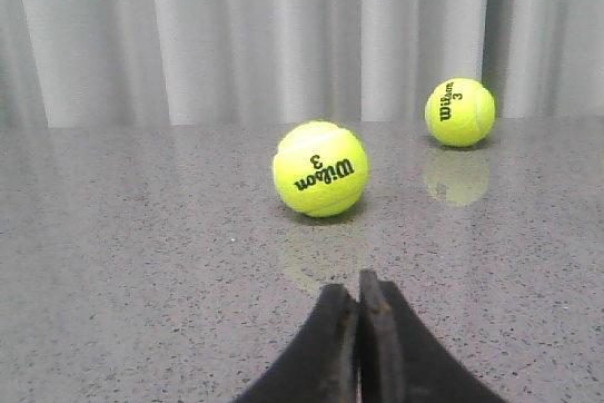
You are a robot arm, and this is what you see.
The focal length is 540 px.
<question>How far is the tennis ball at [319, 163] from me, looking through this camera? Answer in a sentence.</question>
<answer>Looking through the camera, the tennis ball at [319, 163] is about 36.5 cm away.</answer>
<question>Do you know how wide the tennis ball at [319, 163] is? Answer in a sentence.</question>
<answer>The tennis ball at [319, 163] is approximately 6.7 cm in width.</answer>
